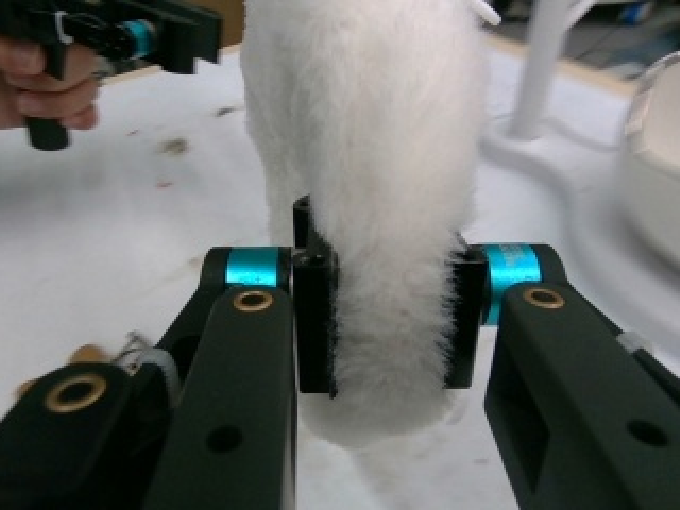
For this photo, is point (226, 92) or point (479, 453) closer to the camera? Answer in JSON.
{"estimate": "point (479, 453)"}
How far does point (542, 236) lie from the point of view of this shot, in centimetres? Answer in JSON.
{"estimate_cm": 26.0}
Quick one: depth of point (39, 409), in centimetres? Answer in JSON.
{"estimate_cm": 5.5}
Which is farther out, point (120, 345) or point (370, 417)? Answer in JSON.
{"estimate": "point (120, 345)"}
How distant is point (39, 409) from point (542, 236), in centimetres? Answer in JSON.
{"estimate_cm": 25.6}
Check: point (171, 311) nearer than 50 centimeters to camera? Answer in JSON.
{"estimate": true}
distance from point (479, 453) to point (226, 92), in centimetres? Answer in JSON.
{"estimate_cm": 38.7}
